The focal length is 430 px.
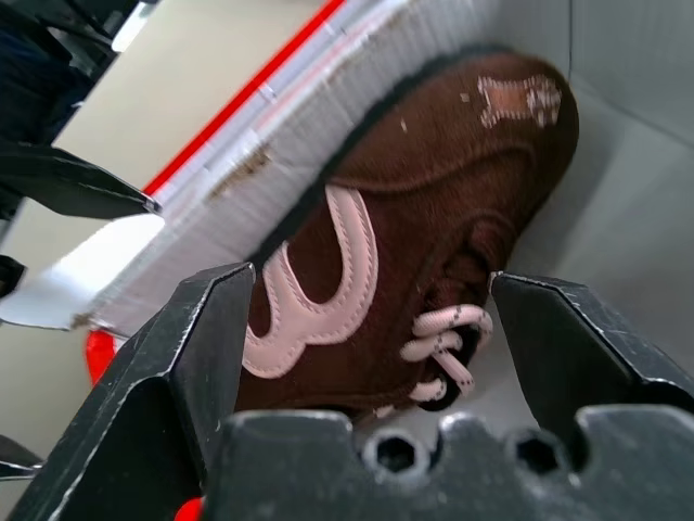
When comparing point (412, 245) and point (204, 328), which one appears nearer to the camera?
point (204, 328)

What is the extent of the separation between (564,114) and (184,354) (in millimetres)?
137

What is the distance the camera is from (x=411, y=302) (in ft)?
0.39

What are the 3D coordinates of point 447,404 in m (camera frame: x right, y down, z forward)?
(0.034, 0.046, 0.133)

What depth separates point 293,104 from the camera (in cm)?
12.7

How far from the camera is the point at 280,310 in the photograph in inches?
5.18

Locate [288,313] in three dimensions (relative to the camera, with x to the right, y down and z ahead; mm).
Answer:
(-16, 16, 130)

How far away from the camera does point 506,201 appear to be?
12.9 centimetres

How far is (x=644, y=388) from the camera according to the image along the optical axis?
58 millimetres

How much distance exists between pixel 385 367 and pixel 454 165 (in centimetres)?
6.2

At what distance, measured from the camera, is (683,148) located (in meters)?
0.15

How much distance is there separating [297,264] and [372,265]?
2.5 cm

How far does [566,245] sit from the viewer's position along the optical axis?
6.07 inches

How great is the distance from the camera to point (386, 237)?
12.3 cm

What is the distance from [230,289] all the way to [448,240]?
0.07m

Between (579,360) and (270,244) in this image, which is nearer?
(579,360)

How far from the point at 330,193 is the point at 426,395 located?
0.07m

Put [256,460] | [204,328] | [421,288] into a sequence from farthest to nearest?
[421,288]
[204,328]
[256,460]

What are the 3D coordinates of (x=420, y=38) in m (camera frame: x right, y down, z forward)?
(0.025, -0.069, 0.133)

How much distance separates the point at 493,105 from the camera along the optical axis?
0.419ft

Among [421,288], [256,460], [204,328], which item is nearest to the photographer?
[256,460]

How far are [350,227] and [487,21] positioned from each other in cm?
8.6

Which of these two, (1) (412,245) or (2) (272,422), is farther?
(1) (412,245)
